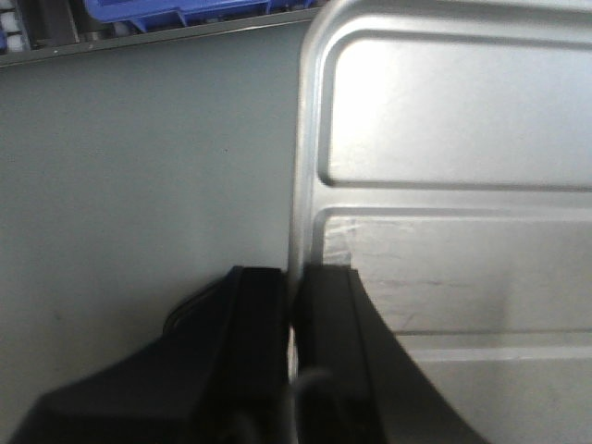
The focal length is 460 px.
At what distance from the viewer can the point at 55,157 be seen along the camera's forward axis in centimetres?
94.9

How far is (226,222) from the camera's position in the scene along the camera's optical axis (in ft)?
3.196

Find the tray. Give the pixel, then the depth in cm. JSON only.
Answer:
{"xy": [445, 139], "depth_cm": 12.6}

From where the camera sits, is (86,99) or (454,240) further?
(86,99)

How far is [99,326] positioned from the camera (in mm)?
1017

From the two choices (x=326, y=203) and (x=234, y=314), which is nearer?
(x=234, y=314)

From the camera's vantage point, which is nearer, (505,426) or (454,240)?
(454,240)

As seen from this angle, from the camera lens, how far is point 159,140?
93.0 cm

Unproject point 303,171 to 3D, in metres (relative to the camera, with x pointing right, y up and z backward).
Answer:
(0.005, 0.008, -0.124)

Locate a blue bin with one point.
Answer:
(176, 10)

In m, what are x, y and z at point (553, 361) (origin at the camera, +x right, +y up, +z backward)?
(0.095, -0.056, -0.163)

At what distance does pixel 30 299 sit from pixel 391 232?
1.073m

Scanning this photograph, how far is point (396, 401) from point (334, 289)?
38 millimetres

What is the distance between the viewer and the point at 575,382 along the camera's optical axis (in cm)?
17.0

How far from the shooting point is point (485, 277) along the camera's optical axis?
140 millimetres

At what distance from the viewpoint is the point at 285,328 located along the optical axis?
0.316 ft

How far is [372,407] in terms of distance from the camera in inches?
2.55

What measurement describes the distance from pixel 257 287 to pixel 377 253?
0.044m
